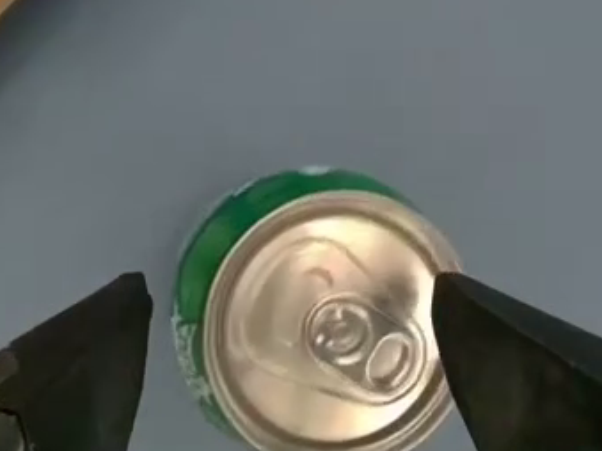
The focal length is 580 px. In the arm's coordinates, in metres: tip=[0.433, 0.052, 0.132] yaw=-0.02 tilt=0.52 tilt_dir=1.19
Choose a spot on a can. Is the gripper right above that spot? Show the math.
Can: pixel (313, 258)
Where the gripper would land: (287, 303)
Error right in the picture ≈ 0.005 m
Error up in the picture ≈ 0.008 m
Picture right, in the arm's axes = (cos(yaw), sin(yaw)) = (cos(-0.02), sin(-0.02)) = (1.000, -0.020)
Picture up, in the arm's axes = (-sin(yaw), cos(yaw)) = (0.020, 1.000)
Move = error right × picture right + error up × picture up = 0.005 × (1.000, -0.020) + 0.008 × (0.020, 1.000) = (0.005, 0.008) m
Goal = tip + move = (0.433, 0.052) + (0.005, 0.008) = (0.438, 0.060) m
Distance to move = √(0.005² + 0.008²) = 0.009 m
Lined up (within 0.02 m)? 0.009 < 0.02, so yes
